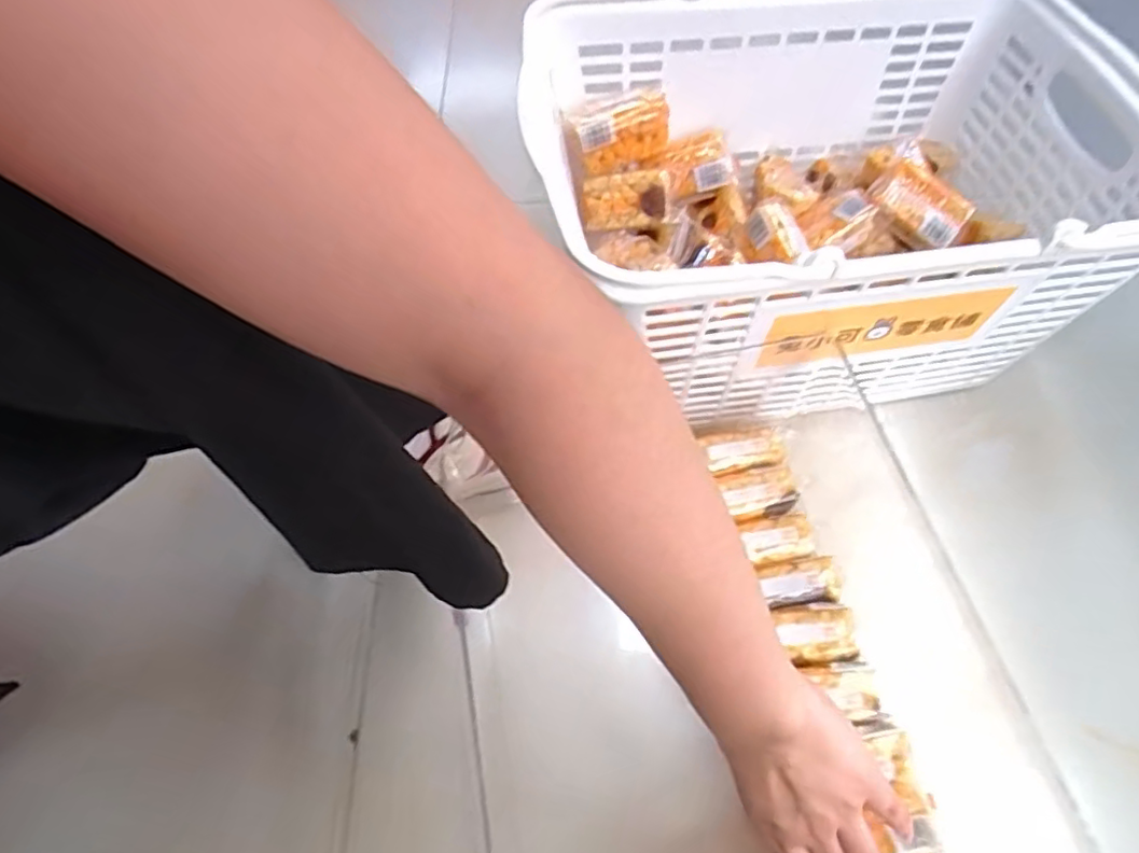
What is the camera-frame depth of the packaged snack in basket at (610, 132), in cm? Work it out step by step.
Edge pixels: (566, 145), (670, 120)
Real size across the line of sight ≈ 9.2 cm
Size in pixels = √((670 - 566)² + (145 - 120)²) = 107 px
Focal length ≈ 650 px
Distance = focal length × real size / size in pixels = 650 × 9.2 / 107 = 55.9 cm
